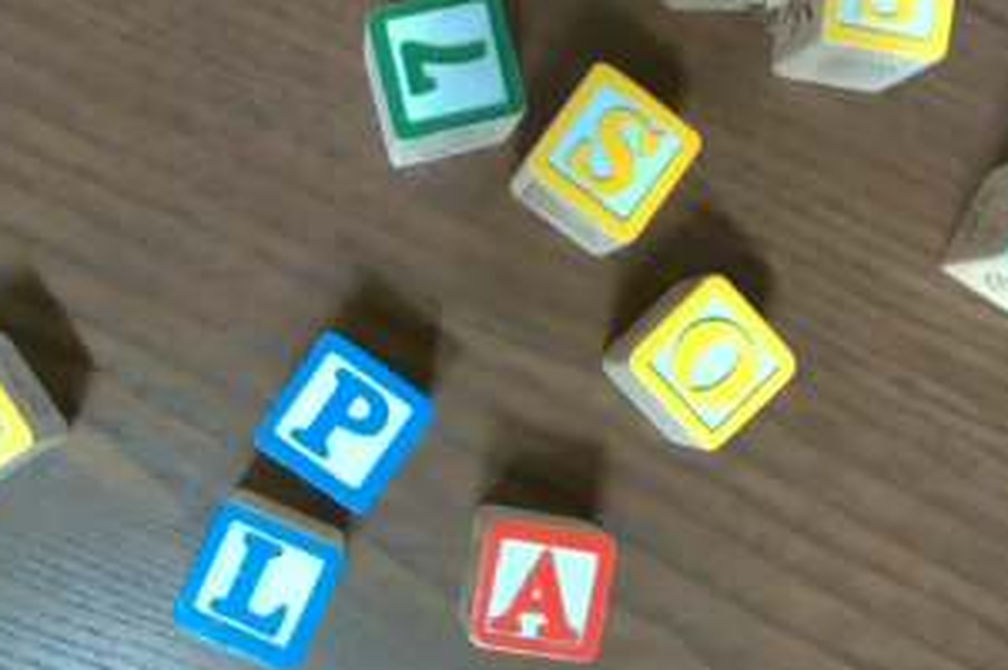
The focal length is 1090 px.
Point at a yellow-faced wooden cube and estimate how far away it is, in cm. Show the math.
Pixel: (611, 159)
Endpoints: (554, 125), (660, 202)
Apparent size = sqrt((660 - 554)^2 + (202 - 125)^2) = 131 px
Actual size ≈ 2.9 cm
Distance from the camera = focal length * actual size / apparent size = 1090 * 2.9 / 131 = 24.1 cm
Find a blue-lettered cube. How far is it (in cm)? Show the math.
Pixel: (349, 420)
Endpoints: (291, 385), (403, 465)
Apparent size = sqrt((403 - 291)^2 + (465 - 385)^2) = 138 px
Actual size ≈ 3.0 cm
Distance from the camera = focal length * actual size / apparent size = 1090 * 3.0 / 138 = 23.7 cm
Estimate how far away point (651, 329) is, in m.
0.249
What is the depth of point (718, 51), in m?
0.272
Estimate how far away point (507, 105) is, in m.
0.238
